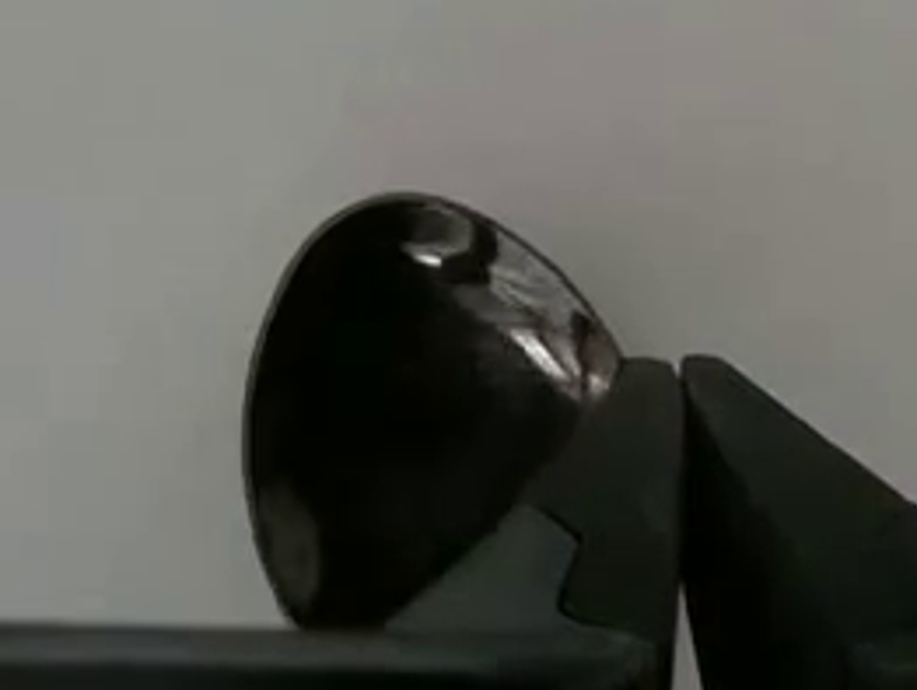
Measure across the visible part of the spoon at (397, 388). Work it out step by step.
Real size ≈ 4.6 cm
Opposite edges: (260, 551), (520, 243)
Apparent size = √((520 − 260)² + (551 − 243)²) = 403 px
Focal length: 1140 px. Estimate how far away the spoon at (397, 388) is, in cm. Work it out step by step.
Distance = focal length × real size / apparent size = 1140 × 4.6 / 403 = 13.0 cm
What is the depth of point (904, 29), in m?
0.129
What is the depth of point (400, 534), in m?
0.129
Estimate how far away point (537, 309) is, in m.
0.134
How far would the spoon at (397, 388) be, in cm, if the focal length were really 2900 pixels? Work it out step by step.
Distance = focal length × real size / apparent size = 2900 × 4.6 / 403 = 33.1 cm
